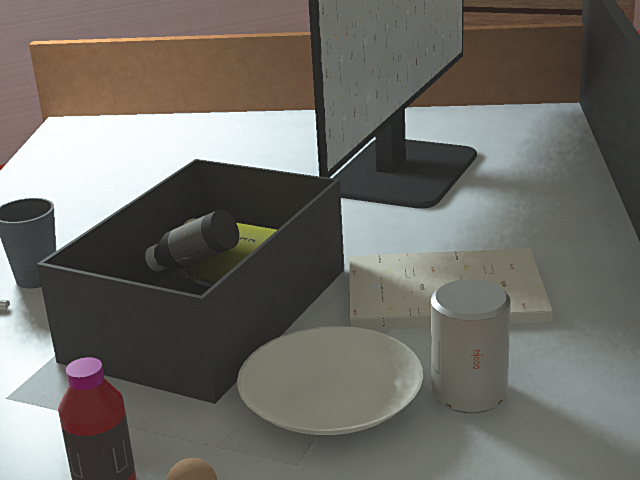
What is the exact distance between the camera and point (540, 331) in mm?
1125

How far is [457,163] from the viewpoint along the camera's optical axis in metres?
1.53

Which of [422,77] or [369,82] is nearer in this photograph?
[369,82]

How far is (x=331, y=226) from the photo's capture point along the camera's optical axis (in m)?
1.22

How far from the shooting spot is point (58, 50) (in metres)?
1.79

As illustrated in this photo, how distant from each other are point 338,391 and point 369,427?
88mm

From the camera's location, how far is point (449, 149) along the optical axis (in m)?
1.58

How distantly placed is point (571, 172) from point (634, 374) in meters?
0.52

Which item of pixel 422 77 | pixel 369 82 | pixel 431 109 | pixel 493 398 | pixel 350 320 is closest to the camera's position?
pixel 493 398

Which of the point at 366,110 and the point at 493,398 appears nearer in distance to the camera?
the point at 493,398

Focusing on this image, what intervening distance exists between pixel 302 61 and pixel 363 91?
45.2 centimetres

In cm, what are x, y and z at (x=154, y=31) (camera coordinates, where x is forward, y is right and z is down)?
(396.9, -62.8, -79.1)

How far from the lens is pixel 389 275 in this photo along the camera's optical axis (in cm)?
122.5

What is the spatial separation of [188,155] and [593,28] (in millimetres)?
658

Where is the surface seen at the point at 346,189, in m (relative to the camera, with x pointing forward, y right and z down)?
(1.468, 0.037, -0.071)

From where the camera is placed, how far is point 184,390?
1.05 metres

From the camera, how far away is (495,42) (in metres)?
1.73
